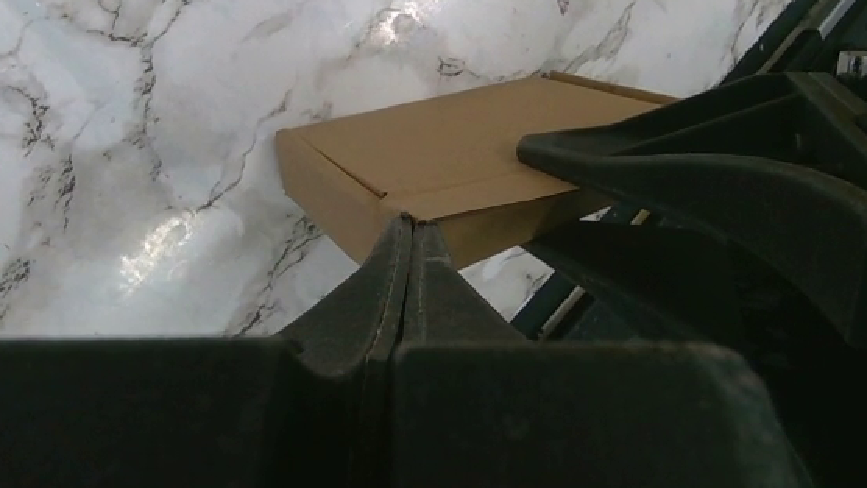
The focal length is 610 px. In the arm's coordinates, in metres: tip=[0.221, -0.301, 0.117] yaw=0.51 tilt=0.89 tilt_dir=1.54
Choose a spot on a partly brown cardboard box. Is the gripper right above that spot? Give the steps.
Partly brown cardboard box: at (432, 159)
Spot straight below the gripper: (358, 206)
Gap right in the picture ≈ 0.027 m
Gap up in the picture ≈ 0.011 m
Picture right, in the arm's axes = (cos(yaw), sin(yaw)) = (cos(0.51), sin(0.51)) = (0.873, 0.488)
Picture up, in the arm's axes = (-sin(yaw), cos(yaw)) = (-0.488, 0.873)
Move = gap right · picture right + gap up · picture up = 0.027 · (0.873, 0.488) + 0.011 · (-0.488, 0.873) = (0.018, 0.023) m
Target = tip + move = (0.221, -0.301) + (0.018, 0.023) = (0.239, -0.278) m
Distance to move = √(0.018² + 0.023²) = 0.029 m
Lined up (within 0.02 m)? 0.029 ≥ 0.02, so no
